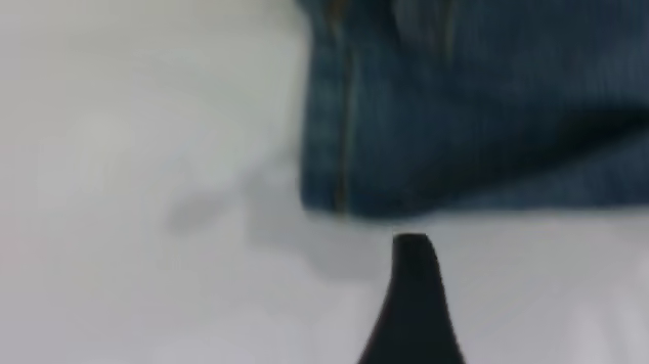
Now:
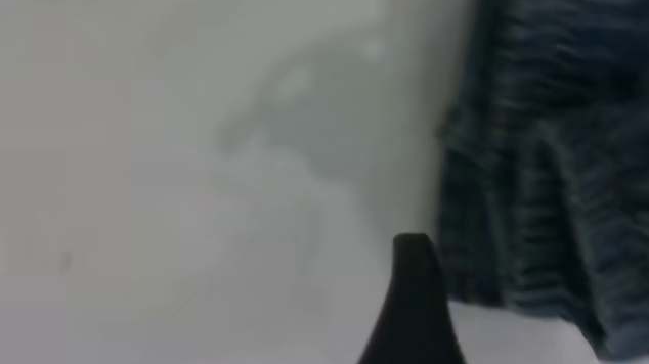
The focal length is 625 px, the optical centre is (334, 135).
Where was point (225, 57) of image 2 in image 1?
out of view
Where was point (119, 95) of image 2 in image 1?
out of view
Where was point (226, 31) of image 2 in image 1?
out of view
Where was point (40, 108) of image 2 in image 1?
out of view
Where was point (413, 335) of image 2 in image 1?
on the gripper
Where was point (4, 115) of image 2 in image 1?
out of view
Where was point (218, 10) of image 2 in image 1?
out of view
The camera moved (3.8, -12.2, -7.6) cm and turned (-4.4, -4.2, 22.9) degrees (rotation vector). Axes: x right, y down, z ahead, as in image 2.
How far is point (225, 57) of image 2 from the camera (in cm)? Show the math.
Match in image 1: out of view, so can't triangulate
Estimated depth ≈ 26.9 cm
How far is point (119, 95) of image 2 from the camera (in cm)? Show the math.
Match in image 1: out of view, so can't triangulate
Estimated depth ≈ 27.5 cm
